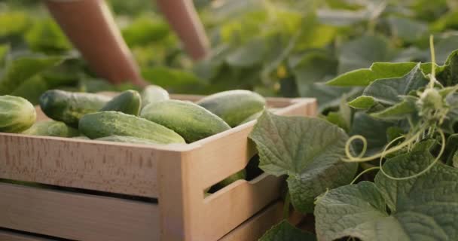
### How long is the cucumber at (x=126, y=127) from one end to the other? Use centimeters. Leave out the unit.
12.1

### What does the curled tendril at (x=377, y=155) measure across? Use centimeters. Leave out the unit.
2.6

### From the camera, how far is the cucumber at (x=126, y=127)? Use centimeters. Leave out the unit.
105.6

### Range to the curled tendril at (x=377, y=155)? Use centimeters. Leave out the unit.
91.9

